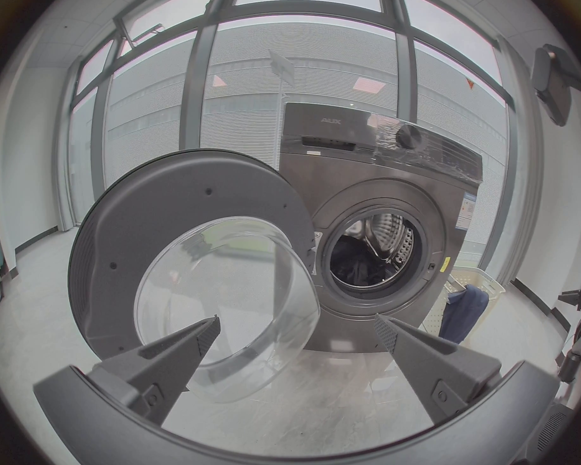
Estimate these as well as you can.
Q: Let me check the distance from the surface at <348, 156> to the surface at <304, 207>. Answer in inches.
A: 6.3 inches
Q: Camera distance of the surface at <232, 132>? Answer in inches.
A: 39.5 inches
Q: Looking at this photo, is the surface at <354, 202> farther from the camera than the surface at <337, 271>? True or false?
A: false
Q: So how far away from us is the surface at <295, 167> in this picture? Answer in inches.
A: 14.2 inches
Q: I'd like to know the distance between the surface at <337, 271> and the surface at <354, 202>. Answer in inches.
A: 13.2 inches
